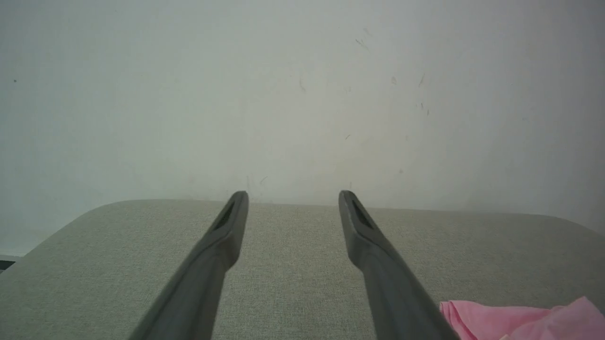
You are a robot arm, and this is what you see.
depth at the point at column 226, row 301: 24.4 centimetres
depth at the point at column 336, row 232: 37.9 centimetres
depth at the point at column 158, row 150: 55.5 centimetres
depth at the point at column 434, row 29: 47.1 centimetres
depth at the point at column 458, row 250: 35.1 centimetres
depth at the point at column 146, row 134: 53.9 centimetres
